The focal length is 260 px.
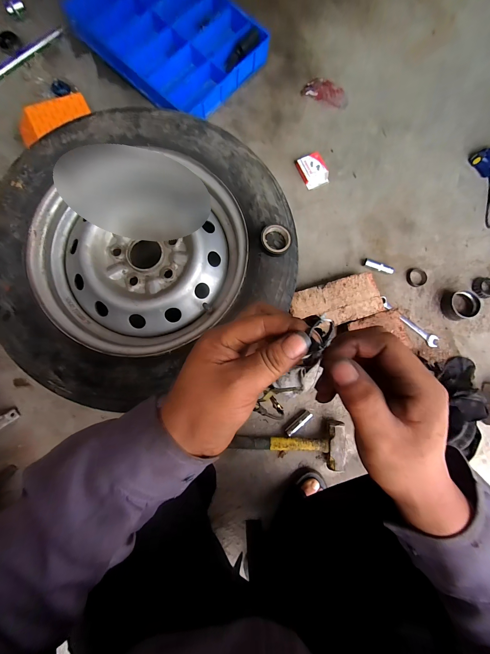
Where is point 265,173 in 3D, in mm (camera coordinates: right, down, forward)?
(41, -303, 508)

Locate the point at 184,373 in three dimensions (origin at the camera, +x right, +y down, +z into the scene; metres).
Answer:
(-0.046, 0.035, 0.196)

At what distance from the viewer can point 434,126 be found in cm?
74.2

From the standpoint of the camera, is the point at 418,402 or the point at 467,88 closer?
the point at 418,402

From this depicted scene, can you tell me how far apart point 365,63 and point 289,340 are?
102.1cm

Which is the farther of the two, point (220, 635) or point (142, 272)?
point (142, 272)

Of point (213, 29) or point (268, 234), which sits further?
point (213, 29)

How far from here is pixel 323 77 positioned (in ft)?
2.468

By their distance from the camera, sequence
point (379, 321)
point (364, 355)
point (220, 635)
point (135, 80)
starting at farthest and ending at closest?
1. point (135, 80)
2. point (379, 321)
3. point (220, 635)
4. point (364, 355)

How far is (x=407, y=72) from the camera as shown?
2.496 ft

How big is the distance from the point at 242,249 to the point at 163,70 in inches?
24.30

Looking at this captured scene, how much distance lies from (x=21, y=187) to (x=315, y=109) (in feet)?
2.513

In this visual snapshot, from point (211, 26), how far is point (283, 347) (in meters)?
1.013

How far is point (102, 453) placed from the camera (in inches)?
7.76

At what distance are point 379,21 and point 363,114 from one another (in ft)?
1.078

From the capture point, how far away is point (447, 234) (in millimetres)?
729

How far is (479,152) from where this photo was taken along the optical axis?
0.719 m

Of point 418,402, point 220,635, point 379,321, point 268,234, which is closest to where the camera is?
point 418,402

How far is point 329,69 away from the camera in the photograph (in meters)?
0.757

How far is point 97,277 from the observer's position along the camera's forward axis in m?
0.496

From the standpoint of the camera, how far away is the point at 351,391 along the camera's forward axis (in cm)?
16.2

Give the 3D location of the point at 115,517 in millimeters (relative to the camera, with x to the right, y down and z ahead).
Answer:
(-90, 132, 178)

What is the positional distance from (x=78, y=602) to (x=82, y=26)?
1.161 metres
